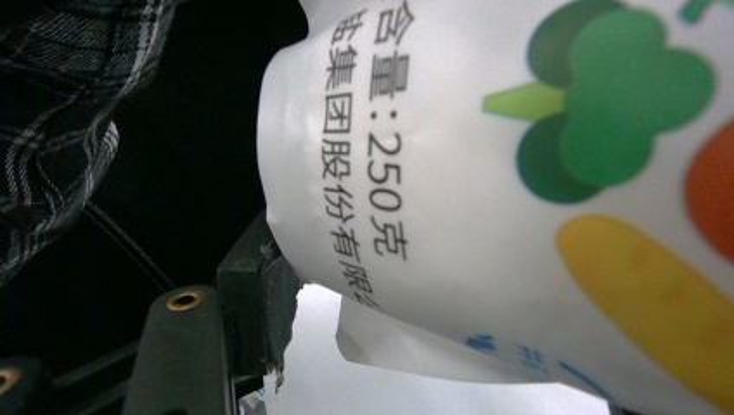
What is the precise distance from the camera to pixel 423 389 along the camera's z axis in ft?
0.662

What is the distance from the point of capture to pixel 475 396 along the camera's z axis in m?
0.188

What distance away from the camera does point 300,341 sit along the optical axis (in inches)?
10.51

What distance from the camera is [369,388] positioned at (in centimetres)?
21.5

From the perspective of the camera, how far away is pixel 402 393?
0.671 feet

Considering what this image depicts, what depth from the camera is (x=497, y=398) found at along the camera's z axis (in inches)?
7.23

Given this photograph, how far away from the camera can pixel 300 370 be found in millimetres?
244

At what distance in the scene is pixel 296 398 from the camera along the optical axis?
22.7 cm
